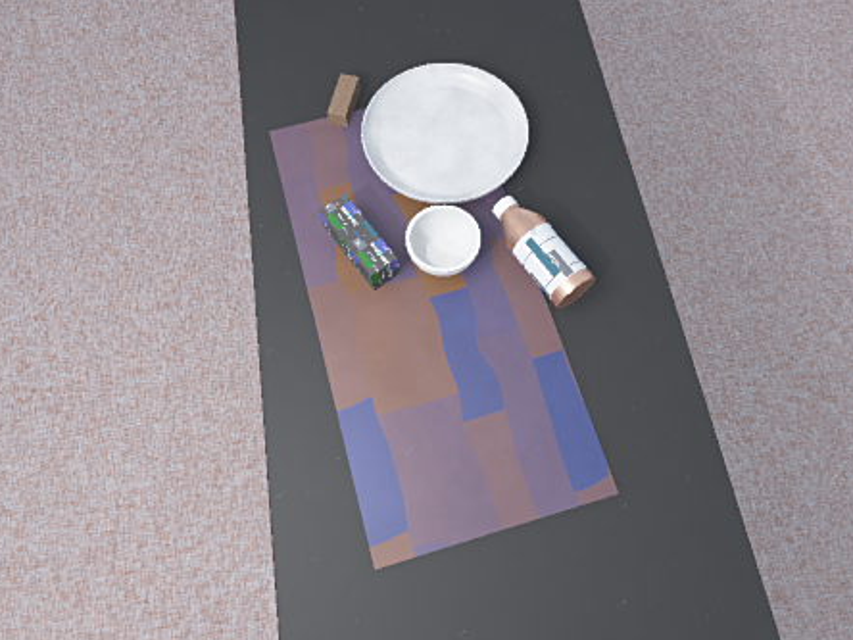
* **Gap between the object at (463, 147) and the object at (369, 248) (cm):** 5.5
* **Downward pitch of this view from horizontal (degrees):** 69
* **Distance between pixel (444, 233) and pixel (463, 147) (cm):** 13.4
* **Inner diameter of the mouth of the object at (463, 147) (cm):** 21.7
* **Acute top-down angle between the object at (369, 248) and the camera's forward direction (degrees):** 32
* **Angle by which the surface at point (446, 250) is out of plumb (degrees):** 89
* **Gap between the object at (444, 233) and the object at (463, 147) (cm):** 1.5
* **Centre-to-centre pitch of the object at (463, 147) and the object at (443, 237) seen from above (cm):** 16.9
